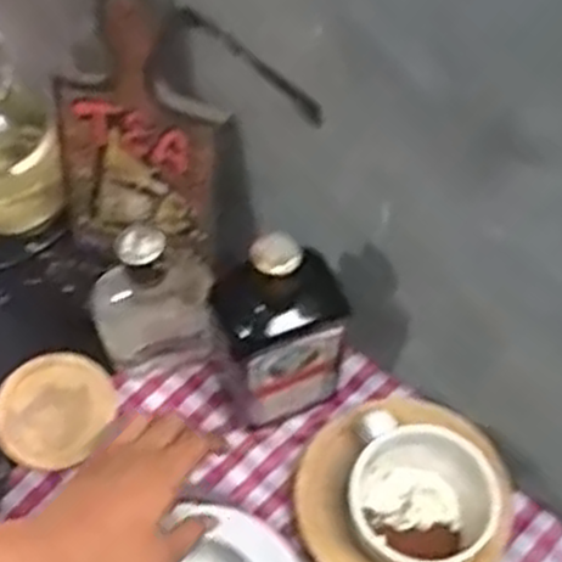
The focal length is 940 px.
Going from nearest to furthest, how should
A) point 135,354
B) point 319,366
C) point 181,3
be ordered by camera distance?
point 181,3
point 319,366
point 135,354

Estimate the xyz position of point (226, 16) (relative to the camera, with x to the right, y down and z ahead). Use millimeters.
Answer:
(-35, -167, 601)

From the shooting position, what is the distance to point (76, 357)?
2.604ft

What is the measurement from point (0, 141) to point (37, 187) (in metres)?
0.05

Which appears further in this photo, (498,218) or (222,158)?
(222,158)

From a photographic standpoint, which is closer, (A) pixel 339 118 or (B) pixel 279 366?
(A) pixel 339 118

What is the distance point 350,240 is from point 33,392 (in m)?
0.30

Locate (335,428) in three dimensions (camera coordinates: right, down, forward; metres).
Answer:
(0.042, 0.114, 0.733)

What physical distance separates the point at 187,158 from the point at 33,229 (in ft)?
0.74

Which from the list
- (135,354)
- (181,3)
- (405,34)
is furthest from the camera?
(135,354)

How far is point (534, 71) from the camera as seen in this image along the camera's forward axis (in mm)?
441

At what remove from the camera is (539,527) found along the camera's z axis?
2.406 feet

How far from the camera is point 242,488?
751mm

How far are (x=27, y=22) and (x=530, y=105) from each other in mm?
541

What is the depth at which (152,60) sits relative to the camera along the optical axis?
67.0cm

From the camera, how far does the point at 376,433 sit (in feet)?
2.19

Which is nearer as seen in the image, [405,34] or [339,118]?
[405,34]

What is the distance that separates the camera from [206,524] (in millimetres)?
580

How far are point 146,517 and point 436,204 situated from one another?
0.829 ft

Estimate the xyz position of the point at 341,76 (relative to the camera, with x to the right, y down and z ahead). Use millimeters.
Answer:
(35, -120, 563)

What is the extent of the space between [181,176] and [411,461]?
0.906 feet

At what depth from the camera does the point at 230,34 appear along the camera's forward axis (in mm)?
613

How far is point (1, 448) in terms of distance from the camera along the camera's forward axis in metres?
0.76
